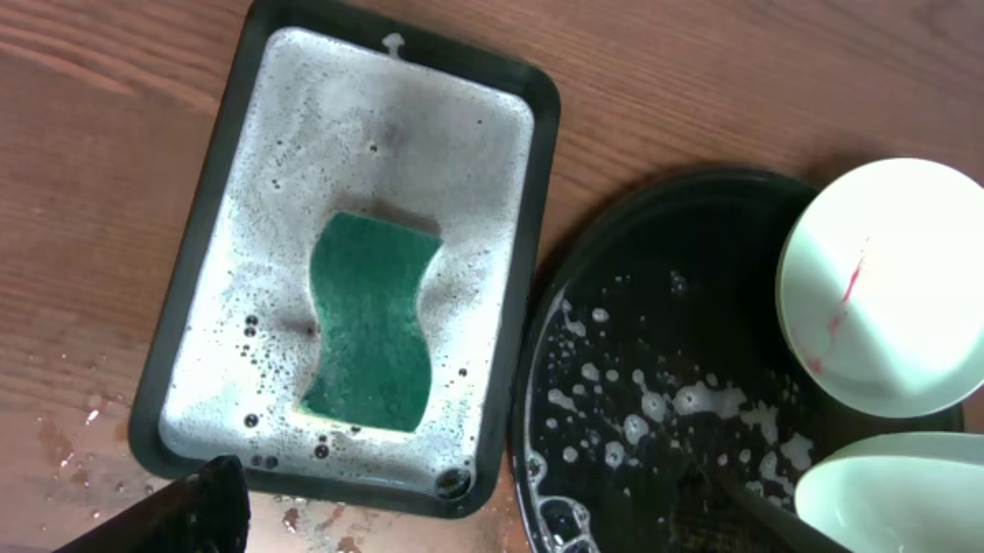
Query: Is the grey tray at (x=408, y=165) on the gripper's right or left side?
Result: left
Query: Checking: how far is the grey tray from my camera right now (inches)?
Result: 13.0 inches
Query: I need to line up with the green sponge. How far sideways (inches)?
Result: 2.0 inches to the left
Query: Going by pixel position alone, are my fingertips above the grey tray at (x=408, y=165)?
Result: no
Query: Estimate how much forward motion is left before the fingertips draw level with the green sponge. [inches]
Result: 7.2 inches
